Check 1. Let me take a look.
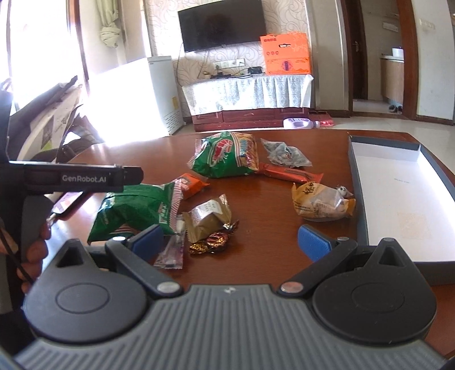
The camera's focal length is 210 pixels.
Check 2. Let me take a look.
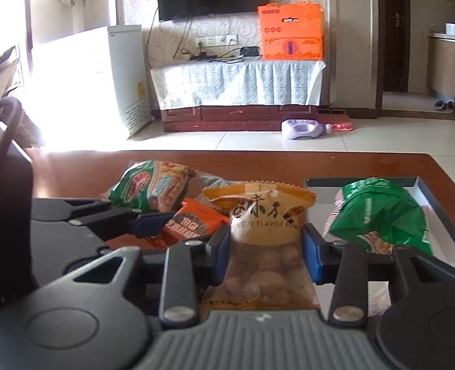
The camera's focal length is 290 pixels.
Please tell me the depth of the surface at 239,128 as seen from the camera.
2.1 metres.

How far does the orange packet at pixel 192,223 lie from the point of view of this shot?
0.2 metres.

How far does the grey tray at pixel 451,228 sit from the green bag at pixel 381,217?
0.1 metres.

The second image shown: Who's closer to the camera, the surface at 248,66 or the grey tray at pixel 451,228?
The grey tray at pixel 451,228.

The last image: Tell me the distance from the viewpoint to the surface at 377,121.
2.0 metres.

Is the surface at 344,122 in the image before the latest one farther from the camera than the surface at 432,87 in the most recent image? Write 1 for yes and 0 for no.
0

